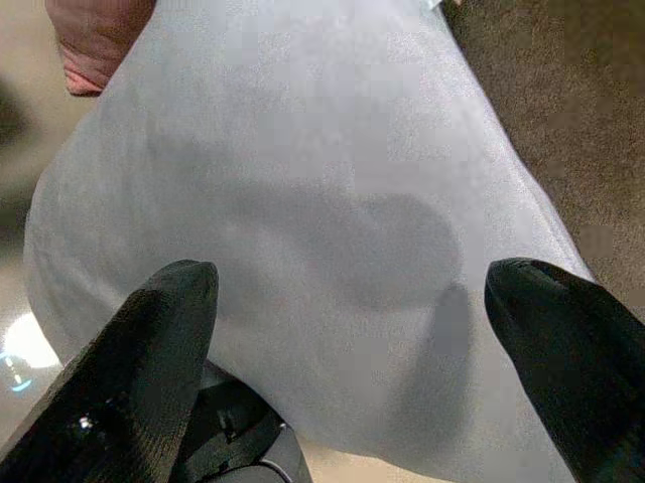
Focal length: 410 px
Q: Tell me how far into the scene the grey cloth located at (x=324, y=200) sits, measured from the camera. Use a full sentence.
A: The image puts the grey cloth located at (x=324, y=200) at a depth of 13.9 cm.
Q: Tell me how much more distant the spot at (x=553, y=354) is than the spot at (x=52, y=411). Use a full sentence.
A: Along the optical axis, the spot at (x=553, y=354) is offset behind the spot at (x=52, y=411) by 2.2 cm.
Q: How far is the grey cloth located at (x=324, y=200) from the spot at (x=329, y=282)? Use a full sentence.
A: The vector from the grey cloth located at (x=324, y=200) to the spot at (x=329, y=282) has a length of 2.9 cm.
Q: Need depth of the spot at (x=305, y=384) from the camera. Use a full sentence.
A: In this image, the depth of the spot at (x=305, y=384) is roughly 17.4 cm.
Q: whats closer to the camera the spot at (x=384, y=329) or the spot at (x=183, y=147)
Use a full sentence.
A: Between the spot at (x=384, y=329) and the spot at (x=183, y=147), the one that comes first in depth is the spot at (x=384, y=329).
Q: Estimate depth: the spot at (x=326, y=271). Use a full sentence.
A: The estimated depth of the spot at (x=326, y=271) from the camera is 14.4 cm.
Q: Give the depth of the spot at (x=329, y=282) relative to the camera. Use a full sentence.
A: Looking through the camera, the spot at (x=329, y=282) is about 14.5 cm away.
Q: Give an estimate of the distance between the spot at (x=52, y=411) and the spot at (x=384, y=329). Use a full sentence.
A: In the real scene, the spot at (x=52, y=411) and the spot at (x=384, y=329) are separated by 10.1 cm, point to point.
